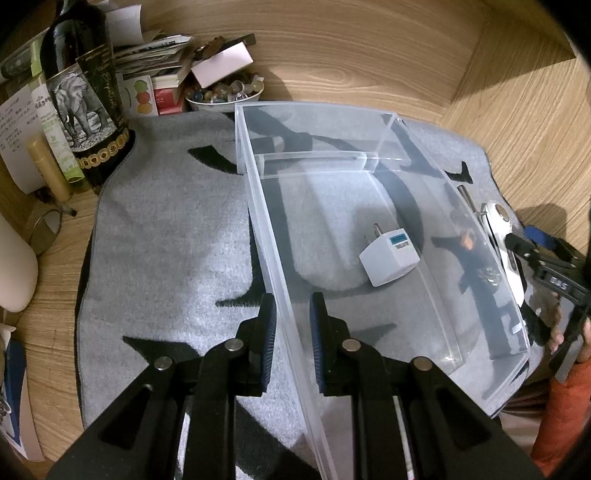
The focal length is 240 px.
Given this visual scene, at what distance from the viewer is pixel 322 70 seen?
0.31 meters

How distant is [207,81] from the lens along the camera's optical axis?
8.78 inches

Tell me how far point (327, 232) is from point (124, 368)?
19.8 centimetres

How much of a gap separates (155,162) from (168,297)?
0.509ft

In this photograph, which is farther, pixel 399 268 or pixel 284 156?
pixel 284 156

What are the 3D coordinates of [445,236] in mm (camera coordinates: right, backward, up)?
(132, -175, 4)

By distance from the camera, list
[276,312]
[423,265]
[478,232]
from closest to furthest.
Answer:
[276,312] → [478,232] → [423,265]

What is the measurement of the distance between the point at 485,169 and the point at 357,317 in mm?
390

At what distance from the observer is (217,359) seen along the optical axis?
0.07 metres

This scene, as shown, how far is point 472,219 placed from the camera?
146mm

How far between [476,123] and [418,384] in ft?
1.65

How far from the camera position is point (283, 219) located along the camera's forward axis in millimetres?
201

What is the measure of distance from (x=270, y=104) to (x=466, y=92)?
44.9 centimetres

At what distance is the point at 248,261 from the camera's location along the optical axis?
0.17 m

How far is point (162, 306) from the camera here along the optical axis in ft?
0.47

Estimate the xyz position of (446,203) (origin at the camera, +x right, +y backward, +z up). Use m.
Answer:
(0.129, -0.169, 0.032)

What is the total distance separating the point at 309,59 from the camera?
285 millimetres

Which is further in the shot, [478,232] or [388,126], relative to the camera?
[388,126]

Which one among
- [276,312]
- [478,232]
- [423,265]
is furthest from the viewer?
[423,265]

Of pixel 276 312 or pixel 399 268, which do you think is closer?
pixel 276 312

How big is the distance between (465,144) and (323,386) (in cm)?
47.6

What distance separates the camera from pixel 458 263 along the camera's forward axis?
0.540 feet

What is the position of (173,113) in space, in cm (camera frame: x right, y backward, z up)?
(-14.6, -22.3, 15.3)
